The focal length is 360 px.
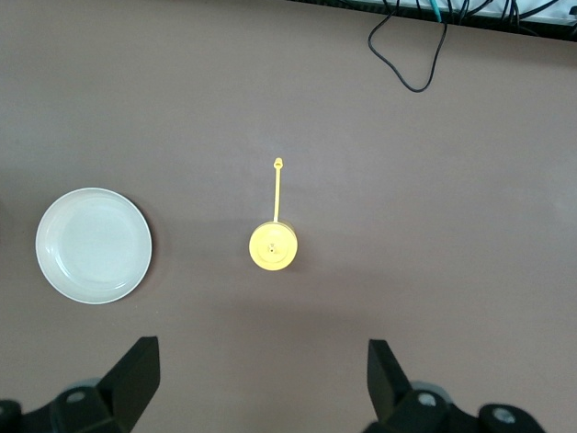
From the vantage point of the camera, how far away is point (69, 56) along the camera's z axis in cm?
61.5

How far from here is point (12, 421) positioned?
9.7 centimetres

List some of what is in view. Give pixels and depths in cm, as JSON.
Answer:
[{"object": "cream-white plate", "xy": [93, 244], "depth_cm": 61.6}, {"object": "yellow squeeze bottle", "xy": [274, 246], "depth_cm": 45.0}]

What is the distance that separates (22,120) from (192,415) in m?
0.600

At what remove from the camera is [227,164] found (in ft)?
2.029

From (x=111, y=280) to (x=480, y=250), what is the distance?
25.59 inches

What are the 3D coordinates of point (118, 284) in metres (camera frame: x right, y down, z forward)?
(-0.294, 0.118, 0.615)

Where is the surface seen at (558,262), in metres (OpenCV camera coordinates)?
(0.478, 0.082, 0.622)

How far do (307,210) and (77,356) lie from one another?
48.5 centimetres

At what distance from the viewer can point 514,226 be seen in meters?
0.620

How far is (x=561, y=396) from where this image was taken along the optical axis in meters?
0.628

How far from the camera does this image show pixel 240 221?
62.1 cm

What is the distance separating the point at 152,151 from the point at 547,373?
31.65 inches

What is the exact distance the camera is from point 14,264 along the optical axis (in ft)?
2.049

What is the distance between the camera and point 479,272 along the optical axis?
2.042 ft
